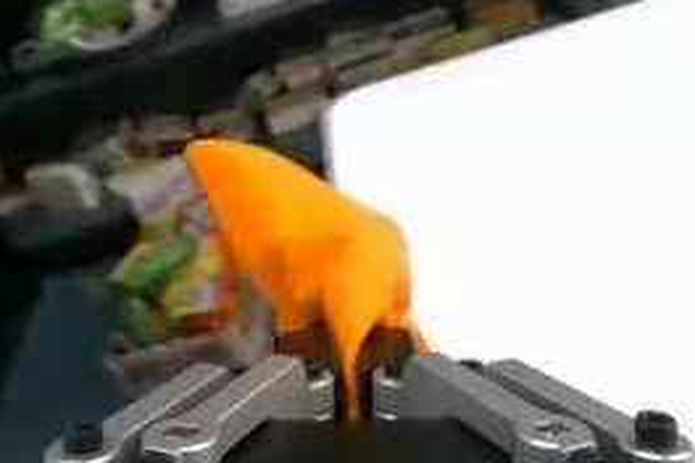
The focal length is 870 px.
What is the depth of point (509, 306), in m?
0.44
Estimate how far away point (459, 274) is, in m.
0.47
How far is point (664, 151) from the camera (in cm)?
49.4
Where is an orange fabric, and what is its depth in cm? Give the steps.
Pixel: (319, 248)
Edges: (258, 287), (339, 193)
Size in pixels = √((339 − 258)² + (287 − 193)²) = 124 px
True size ≈ 3.7 cm
Depth = focal length × true size ÷ size in pixels = 870 × 3.7 ÷ 124 = 26.0 cm
